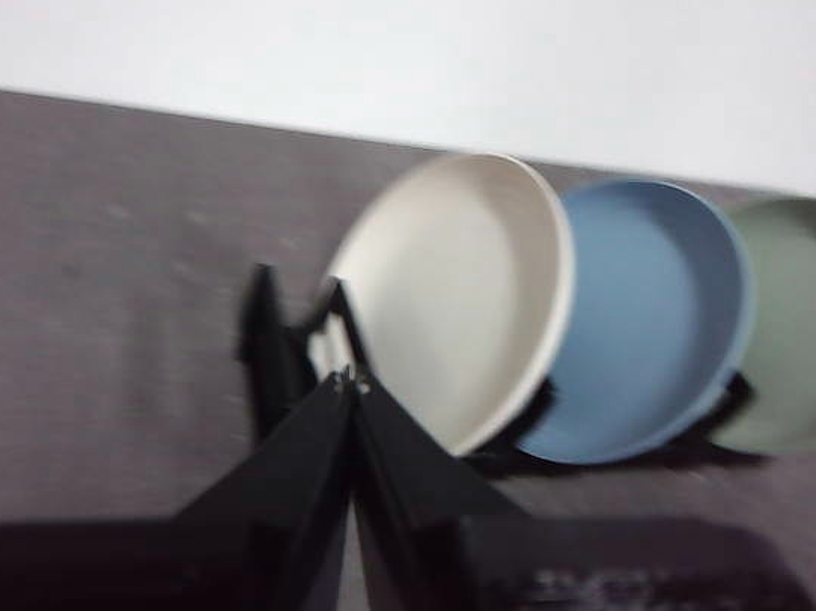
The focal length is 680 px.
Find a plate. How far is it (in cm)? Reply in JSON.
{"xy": [658, 333], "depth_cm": 44.1}
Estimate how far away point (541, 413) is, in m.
0.430
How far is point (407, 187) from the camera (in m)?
0.478
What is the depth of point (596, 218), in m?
0.500
